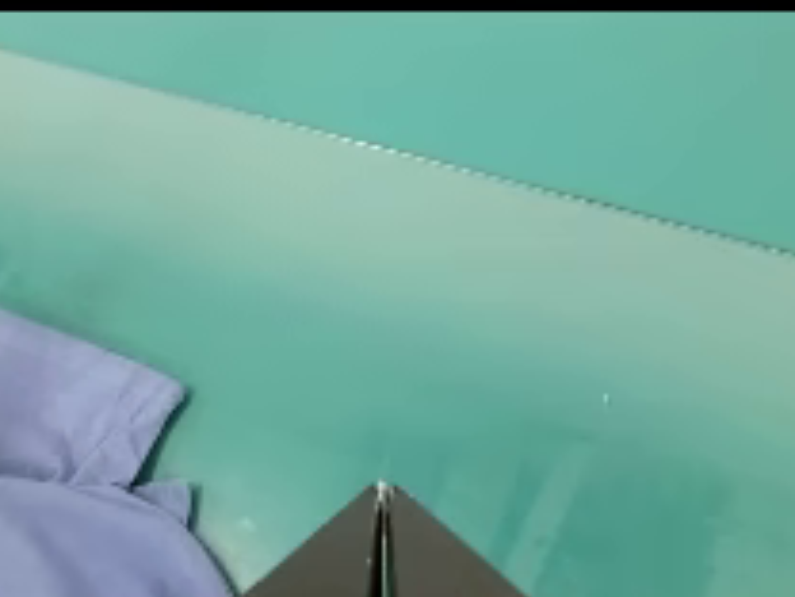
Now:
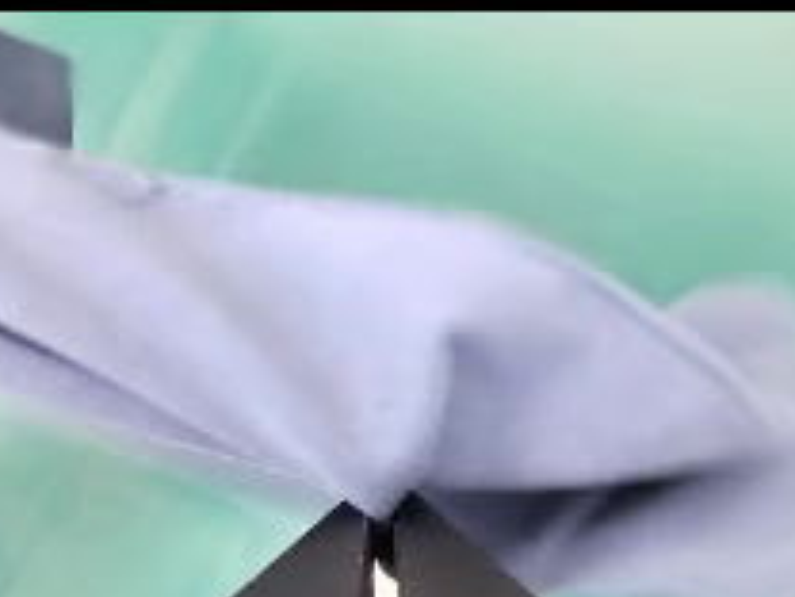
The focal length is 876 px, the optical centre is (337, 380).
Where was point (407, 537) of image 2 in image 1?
on the gripper
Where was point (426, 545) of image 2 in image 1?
on the gripper
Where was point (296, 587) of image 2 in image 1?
on the gripper
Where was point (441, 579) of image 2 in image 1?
on the gripper
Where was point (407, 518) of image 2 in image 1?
on the gripper
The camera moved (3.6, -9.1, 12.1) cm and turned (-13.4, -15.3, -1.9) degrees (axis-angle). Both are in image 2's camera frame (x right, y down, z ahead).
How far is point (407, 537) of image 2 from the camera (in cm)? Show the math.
Same point in image 1: it moves with the camera, so can't triangulate
Estimated depth ≈ 14.1 cm
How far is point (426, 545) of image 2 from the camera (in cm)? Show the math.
Same point in image 1: it moves with the camera, so can't triangulate
Estimated depth ≈ 13.6 cm
